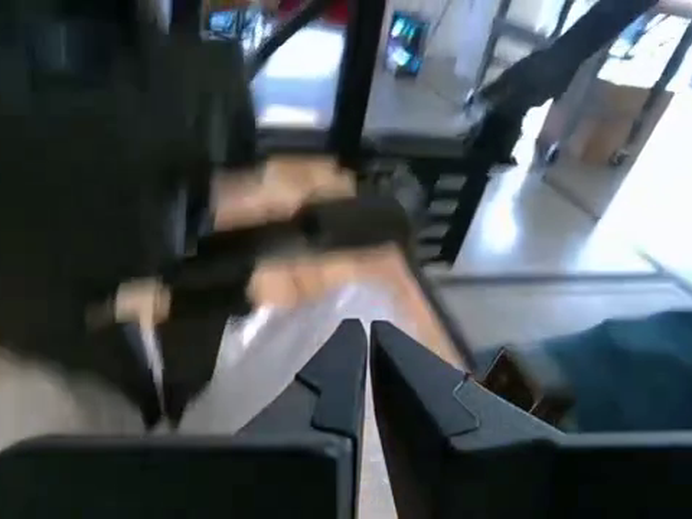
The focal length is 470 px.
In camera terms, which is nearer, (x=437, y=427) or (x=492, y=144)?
(x=437, y=427)

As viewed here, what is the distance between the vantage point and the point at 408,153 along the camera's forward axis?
652mm

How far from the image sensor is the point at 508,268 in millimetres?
1921

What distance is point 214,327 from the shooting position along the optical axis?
0.144m

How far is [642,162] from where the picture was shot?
2.938m

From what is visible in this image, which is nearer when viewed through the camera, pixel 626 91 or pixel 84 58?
pixel 84 58

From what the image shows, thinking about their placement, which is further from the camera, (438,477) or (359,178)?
(359,178)

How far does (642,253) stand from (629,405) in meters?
2.065

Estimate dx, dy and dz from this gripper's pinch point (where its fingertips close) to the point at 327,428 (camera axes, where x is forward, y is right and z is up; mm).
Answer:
(-51, -8, -1)

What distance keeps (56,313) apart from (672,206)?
3.042m

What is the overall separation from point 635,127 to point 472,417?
3336 mm

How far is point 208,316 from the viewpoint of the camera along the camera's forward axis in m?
0.142

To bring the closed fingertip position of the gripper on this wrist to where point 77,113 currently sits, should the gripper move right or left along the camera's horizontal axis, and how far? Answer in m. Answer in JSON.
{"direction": "left", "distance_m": 0.053}

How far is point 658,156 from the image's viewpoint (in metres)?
3.010

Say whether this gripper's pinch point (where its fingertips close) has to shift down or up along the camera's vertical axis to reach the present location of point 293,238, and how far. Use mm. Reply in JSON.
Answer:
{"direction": "up", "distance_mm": 27}

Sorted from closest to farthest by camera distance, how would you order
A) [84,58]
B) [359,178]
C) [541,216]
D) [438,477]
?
[438,477] < [84,58] < [359,178] < [541,216]

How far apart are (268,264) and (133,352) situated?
2.13 inches

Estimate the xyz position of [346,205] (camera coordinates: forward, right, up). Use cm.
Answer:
(14.7, 0.0, 1.7)

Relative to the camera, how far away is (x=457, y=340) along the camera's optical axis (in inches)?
14.83

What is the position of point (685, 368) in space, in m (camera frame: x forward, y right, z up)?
(0.504, 0.360, -0.116)

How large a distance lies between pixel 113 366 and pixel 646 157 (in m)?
3.517

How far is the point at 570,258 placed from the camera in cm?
208.0

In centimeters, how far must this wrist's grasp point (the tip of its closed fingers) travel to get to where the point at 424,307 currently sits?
30.3

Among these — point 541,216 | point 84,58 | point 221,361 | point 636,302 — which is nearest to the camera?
point 84,58

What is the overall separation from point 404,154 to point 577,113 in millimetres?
2598

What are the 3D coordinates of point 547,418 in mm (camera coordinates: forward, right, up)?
(281, 120, -95)

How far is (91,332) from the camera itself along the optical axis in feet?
0.438
